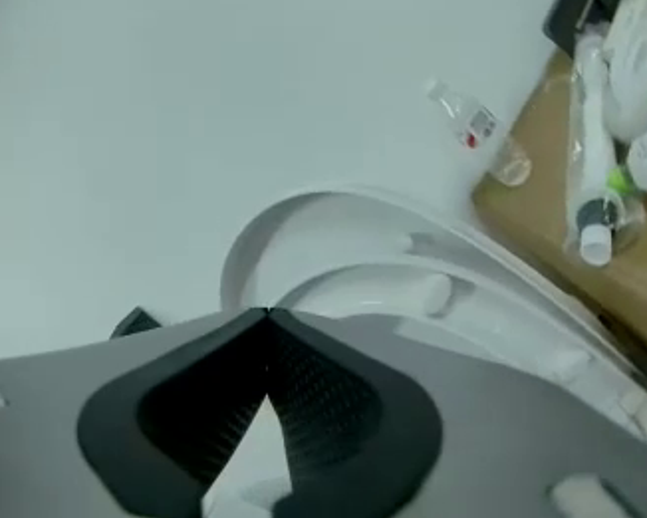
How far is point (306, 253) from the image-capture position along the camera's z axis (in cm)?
38.8

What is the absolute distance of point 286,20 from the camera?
0.436 metres

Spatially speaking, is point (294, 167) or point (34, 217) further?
point (34, 217)

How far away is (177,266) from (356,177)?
1.516 feet

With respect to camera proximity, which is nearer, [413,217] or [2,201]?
[413,217]

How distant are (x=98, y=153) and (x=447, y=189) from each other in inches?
31.10

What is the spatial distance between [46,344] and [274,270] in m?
1.082

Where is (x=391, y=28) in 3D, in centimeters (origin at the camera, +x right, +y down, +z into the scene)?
(14.1, -40.5, 43.6)

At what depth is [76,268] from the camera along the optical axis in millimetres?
708

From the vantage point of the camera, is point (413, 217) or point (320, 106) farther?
point (320, 106)

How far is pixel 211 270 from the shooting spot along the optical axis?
67.4 cm

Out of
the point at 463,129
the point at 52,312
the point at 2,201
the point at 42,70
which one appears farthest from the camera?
the point at 52,312

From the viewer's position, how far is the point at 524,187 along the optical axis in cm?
42.0

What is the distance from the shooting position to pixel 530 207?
393 millimetres

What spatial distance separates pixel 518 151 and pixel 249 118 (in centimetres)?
49.3

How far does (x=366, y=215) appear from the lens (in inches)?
13.44

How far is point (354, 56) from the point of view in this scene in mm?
464

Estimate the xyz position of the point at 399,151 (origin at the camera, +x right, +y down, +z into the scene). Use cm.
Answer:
(14.9, -19.5, 53.9)

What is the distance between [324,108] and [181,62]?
0.318 m

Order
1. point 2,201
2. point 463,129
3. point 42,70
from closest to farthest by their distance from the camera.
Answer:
point 463,129, point 42,70, point 2,201

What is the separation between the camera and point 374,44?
0.452 m

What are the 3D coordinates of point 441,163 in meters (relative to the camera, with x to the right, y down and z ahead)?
(0.231, -0.172, 0.545)

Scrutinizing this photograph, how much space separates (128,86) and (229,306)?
530 millimetres
